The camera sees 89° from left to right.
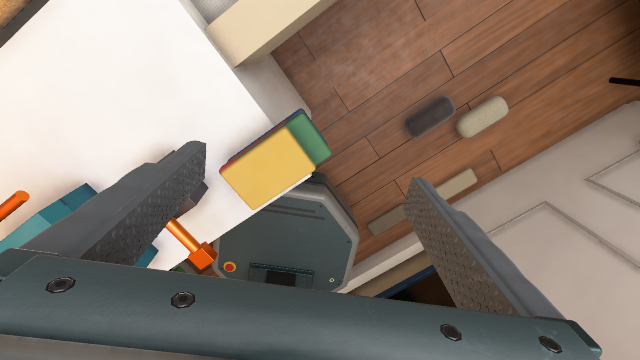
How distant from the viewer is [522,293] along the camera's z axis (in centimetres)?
11.0

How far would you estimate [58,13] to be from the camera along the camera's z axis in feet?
1.775

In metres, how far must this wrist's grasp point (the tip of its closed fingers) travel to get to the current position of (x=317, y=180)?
1.075

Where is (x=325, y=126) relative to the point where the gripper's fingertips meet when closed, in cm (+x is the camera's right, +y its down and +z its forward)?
(2.9, -21.6, 112.6)

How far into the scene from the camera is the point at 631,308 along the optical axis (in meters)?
0.778

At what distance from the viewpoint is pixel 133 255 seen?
0.402 feet

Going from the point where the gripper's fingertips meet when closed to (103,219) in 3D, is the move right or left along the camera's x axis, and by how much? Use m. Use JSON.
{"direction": "left", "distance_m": 0.063}

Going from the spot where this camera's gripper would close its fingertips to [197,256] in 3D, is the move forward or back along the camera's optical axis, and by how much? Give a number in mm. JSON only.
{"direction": "forward", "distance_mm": 388}

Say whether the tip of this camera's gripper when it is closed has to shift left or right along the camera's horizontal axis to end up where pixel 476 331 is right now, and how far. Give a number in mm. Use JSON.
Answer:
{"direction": "right", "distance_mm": 43}

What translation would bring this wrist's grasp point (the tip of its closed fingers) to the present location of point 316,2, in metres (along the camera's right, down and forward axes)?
(0.001, -0.304, 0.355)

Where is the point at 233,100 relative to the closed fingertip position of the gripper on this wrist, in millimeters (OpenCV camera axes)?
(-152, -145, 394)

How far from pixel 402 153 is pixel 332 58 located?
484 millimetres

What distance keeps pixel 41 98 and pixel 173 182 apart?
63.8 cm

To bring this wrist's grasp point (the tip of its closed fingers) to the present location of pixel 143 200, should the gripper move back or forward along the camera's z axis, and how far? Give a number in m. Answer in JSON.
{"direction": "back", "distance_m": 0.084}

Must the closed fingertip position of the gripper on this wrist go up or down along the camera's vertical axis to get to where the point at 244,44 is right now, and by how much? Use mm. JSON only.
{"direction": "up", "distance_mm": 241}

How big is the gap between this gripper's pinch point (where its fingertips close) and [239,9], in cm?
47.9

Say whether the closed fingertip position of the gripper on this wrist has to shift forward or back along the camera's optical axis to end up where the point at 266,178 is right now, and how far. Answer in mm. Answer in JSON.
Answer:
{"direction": "forward", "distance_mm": 351}

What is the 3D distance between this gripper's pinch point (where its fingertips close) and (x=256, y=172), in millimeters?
361

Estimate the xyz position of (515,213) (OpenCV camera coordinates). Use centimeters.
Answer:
(72.8, 12.5, 121.9)

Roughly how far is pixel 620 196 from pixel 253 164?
3.748 ft
